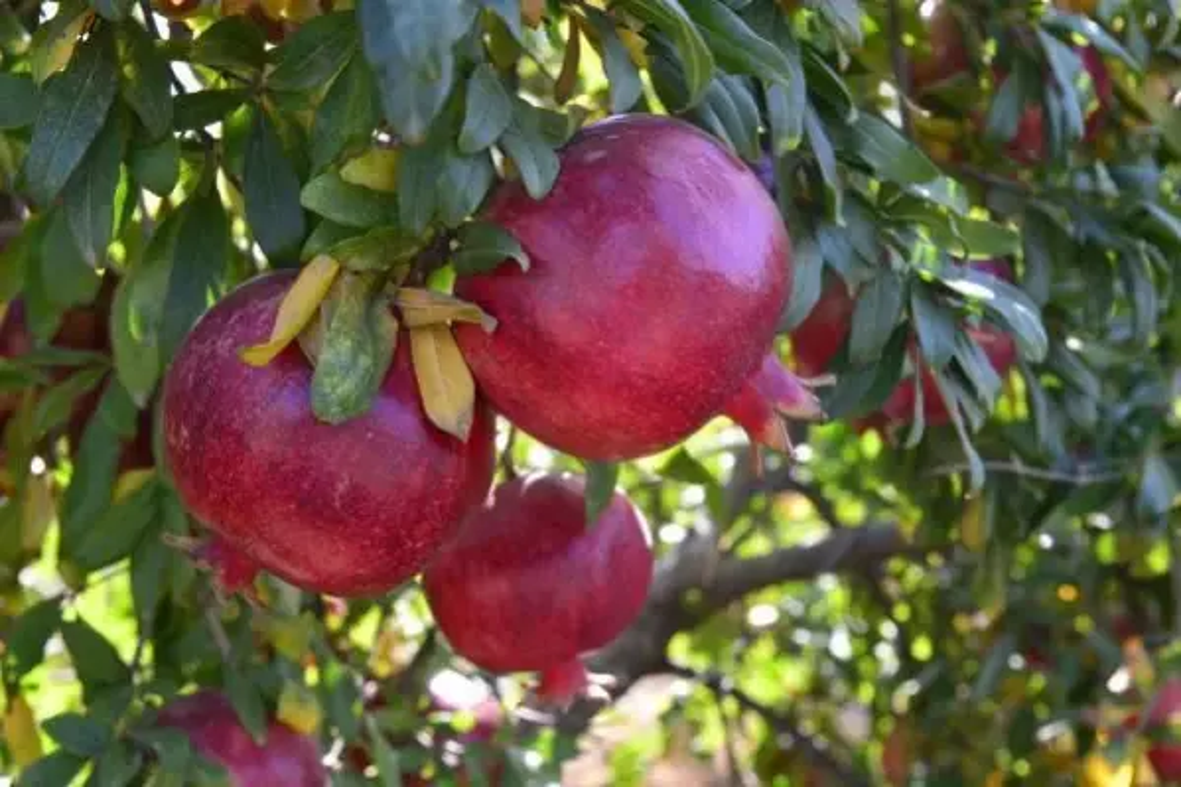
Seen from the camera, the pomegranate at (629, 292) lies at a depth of 64.5 cm.
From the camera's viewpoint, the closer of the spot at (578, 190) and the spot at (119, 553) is the spot at (578, 190).
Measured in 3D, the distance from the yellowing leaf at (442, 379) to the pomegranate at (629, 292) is 5.7 cm.
